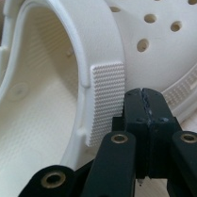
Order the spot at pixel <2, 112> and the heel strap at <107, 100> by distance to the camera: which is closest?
Pretty sure it's the heel strap at <107, 100>.
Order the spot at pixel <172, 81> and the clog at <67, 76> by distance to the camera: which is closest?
Pretty sure it's the spot at pixel <172, 81>.
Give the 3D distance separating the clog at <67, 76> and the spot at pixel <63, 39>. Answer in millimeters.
I'd say 32 mm.
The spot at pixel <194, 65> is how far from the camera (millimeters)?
About 120 mm.
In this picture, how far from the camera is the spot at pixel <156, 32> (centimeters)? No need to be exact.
13 cm or so.
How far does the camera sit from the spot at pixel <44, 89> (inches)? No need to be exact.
Somewhere near 7 in.
